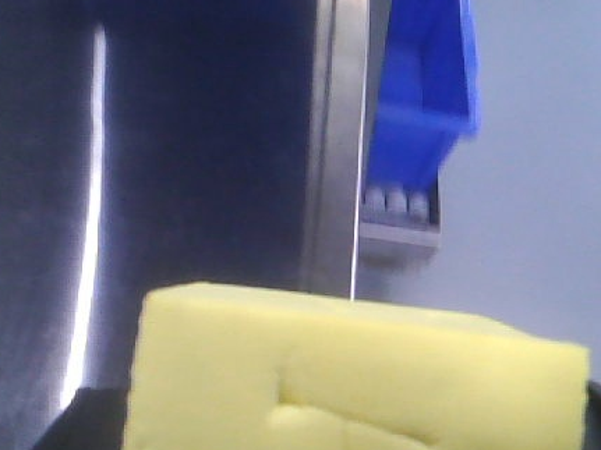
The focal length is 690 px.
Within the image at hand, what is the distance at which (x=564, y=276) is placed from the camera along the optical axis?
4.093 ft

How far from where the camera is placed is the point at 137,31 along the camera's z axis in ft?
1.426

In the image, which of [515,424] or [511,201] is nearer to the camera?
[515,424]

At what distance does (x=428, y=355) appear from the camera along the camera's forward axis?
0.082 meters

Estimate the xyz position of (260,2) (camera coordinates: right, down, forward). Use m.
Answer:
(-0.026, -0.144, 0.455)

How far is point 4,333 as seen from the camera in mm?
328

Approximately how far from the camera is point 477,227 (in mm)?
1291

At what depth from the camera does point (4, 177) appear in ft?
1.241

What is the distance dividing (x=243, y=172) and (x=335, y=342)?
11.14 inches

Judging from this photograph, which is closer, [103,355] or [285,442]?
[285,442]

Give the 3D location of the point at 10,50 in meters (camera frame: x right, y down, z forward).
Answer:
(-0.170, -0.102, 0.422)

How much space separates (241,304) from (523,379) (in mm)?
35

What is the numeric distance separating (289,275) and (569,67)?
1.360 m

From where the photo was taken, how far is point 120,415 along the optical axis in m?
0.098

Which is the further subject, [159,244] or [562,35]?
[562,35]

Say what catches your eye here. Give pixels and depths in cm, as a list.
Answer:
- steel edge post (345, 113): 39.6 cm
- yellow foam block (350, 449): 8.1 cm

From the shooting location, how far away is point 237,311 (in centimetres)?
8.3

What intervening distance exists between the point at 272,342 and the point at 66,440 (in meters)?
0.032
